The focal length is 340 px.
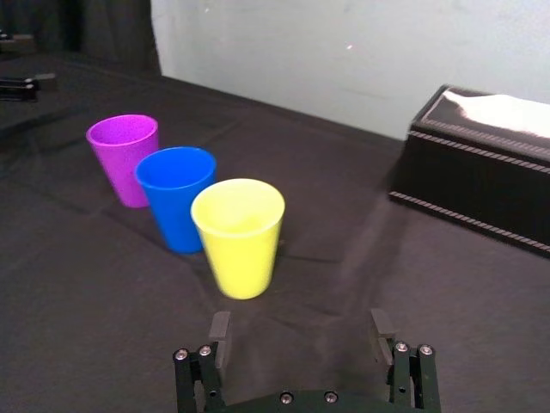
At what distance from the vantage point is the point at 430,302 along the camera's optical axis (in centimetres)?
28.0

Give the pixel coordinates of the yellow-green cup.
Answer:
[240, 232]

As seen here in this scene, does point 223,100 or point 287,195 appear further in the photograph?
point 223,100

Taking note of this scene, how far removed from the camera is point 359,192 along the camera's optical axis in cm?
39.4

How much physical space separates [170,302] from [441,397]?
20.8cm

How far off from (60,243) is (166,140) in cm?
21.1

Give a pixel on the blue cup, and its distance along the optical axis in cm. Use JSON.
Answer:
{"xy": [178, 194], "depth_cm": 25.8}

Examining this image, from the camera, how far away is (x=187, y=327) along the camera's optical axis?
0.258 metres

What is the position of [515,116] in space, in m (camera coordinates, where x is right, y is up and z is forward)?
(0.232, 0.093, 0.329)

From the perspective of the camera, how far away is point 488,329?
261 millimetres

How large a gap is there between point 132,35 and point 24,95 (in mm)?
597

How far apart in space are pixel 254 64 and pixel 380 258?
0.717 meters

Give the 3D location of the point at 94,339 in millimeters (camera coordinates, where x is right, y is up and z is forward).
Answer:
(-136, -94, 248)

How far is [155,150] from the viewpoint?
0.337 metres

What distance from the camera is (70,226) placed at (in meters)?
0.339

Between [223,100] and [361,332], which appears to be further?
[223,100]

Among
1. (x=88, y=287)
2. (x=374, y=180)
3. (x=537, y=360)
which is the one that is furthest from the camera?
(x=374, y=180)

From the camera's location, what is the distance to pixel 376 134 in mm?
502

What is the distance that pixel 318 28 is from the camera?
0.732m
